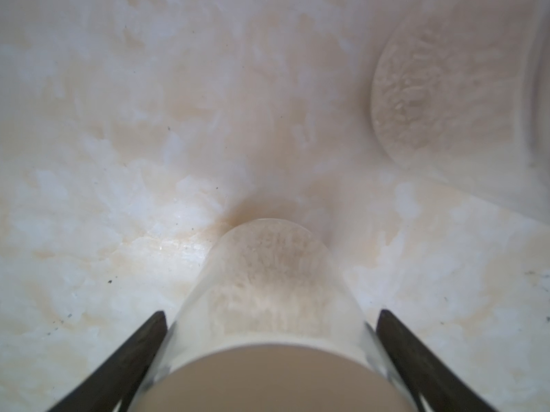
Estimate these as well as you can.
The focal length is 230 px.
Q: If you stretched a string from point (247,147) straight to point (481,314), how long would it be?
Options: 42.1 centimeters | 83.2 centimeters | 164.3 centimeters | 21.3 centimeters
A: 21.3 centimeters
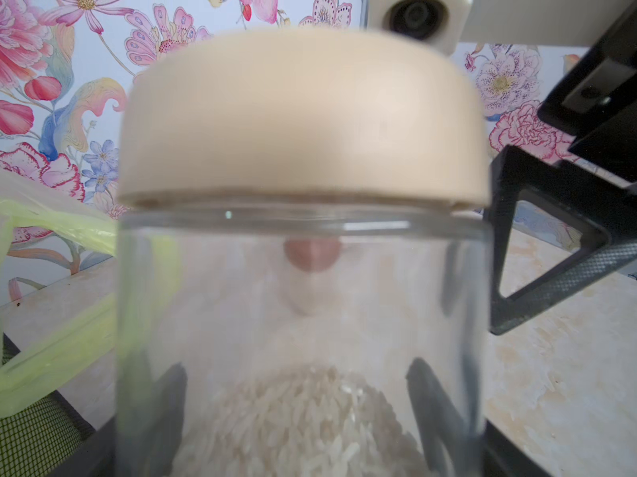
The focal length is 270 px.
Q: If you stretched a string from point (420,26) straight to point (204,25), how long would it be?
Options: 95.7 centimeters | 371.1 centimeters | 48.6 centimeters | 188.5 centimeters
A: 48.6 centimeters
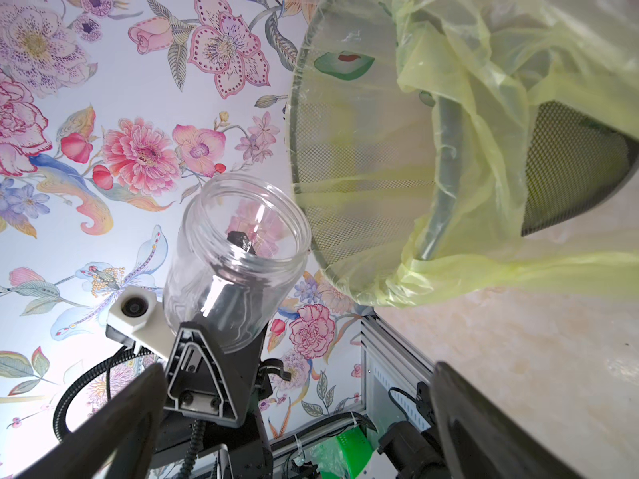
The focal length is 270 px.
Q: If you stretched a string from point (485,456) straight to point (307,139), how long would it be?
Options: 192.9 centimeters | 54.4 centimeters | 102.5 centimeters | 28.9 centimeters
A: 28.9 centimeters
